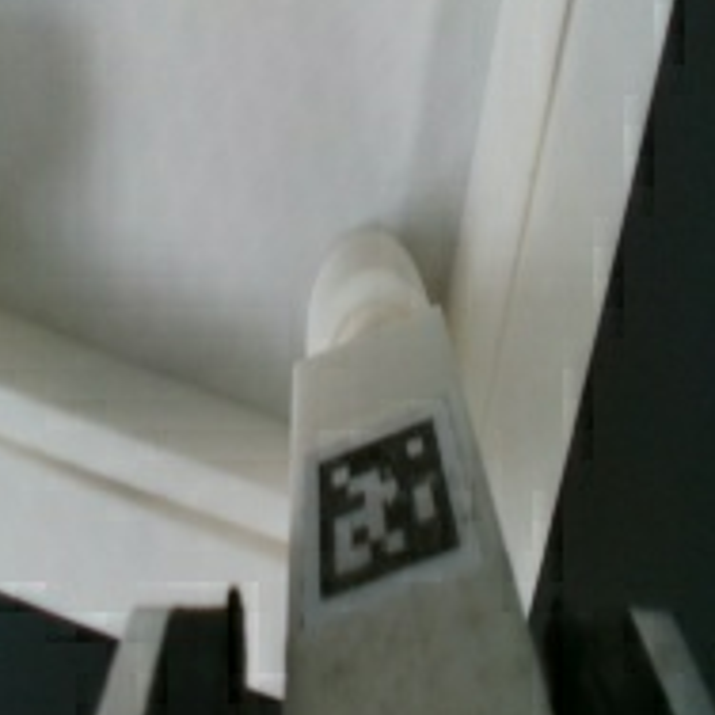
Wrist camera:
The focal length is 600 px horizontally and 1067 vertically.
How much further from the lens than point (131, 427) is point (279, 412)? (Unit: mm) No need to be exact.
~24 millimeters.
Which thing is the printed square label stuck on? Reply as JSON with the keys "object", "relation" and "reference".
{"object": "printed square label", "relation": "on", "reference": "long off-white piece with a rounded end"}
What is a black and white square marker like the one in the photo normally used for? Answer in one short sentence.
It lets a camera identify an object and work out its position and orientation.
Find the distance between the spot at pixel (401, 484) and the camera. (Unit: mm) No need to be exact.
~95 millimeters.
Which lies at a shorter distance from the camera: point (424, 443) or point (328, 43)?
Point (424, 443).
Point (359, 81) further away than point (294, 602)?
Yes.
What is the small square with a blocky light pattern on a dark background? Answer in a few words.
A fiducial marker
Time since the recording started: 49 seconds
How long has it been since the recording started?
It has been 49 seconds since the recording started.
